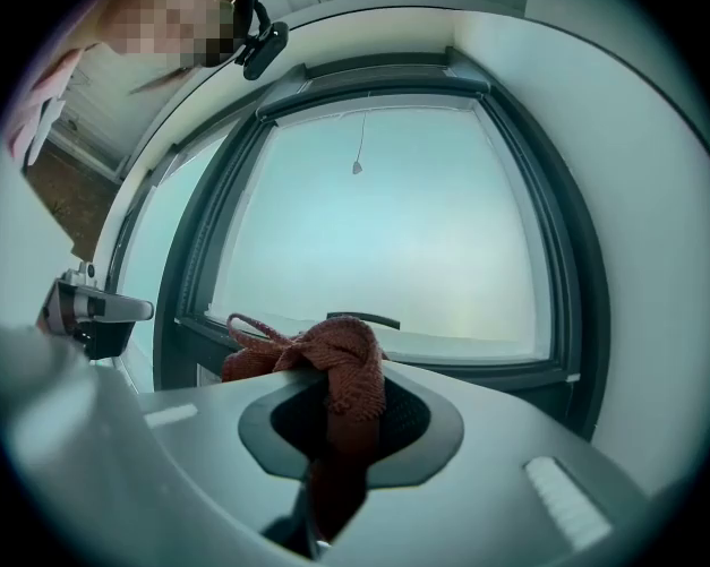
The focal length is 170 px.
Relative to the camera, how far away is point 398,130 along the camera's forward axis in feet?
1.28

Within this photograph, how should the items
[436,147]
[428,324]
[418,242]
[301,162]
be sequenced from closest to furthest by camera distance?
[428,324] < [418,242] < [436,147] < [301,162]

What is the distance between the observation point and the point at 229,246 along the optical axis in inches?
16.76

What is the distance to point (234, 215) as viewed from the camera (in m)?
0.45

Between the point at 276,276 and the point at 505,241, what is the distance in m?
0.49

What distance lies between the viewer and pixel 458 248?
0.968 feet

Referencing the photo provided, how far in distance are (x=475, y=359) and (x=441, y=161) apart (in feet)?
1.44

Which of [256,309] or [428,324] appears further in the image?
[256,309]

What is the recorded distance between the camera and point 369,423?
67 millimetres

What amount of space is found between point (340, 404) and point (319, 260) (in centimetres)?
30.4

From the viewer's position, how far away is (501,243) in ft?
0.91

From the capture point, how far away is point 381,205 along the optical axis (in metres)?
0.35

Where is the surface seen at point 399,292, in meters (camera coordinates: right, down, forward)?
(0.079, 0.016, 0.302)

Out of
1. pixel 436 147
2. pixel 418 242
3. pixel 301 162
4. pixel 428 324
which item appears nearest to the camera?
pixel 428 324

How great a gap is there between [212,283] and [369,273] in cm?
43.5

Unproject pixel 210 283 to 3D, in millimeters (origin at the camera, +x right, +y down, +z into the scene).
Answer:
(-402, 3, 393)

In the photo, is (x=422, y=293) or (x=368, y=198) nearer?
(x=422, y=293)

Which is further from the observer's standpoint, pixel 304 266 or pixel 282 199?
pixel 282 199

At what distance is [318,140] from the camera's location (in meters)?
0.45

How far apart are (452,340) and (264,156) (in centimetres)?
77.7

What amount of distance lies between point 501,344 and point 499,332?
2.2 centimetres

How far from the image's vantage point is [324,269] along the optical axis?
1.121 feet

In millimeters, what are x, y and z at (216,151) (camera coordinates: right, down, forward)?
(-486, -461, 405)
